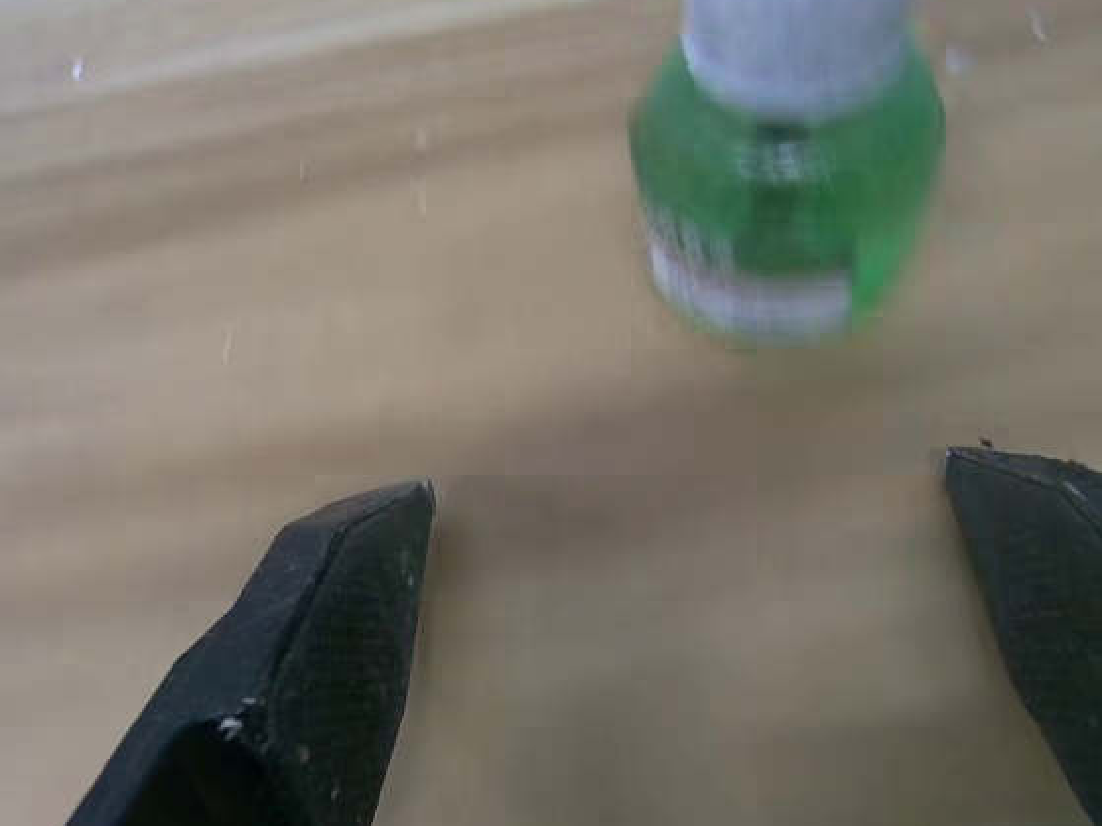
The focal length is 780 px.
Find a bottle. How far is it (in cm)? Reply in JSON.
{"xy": [785, 129], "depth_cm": 9.3}
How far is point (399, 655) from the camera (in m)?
0.086
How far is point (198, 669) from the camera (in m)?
0.062
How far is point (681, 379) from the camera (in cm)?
12.7
